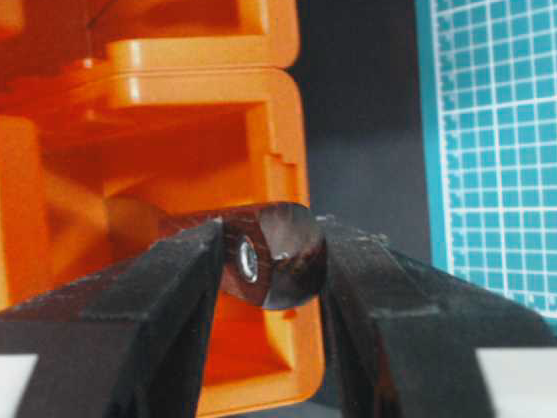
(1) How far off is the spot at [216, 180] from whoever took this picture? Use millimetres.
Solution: 258 millimeters
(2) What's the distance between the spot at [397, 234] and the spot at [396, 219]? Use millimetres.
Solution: 8 millimeters
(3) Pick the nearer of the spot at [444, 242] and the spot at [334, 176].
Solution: the spot at [444, 242]
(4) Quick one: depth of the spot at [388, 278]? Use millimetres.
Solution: 109 millimeters
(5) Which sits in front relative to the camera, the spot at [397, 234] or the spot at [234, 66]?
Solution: the spot at [234, 66]
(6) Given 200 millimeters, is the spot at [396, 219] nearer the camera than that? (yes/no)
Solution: no
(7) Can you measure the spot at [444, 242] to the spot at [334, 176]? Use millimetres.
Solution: 82 millimeters
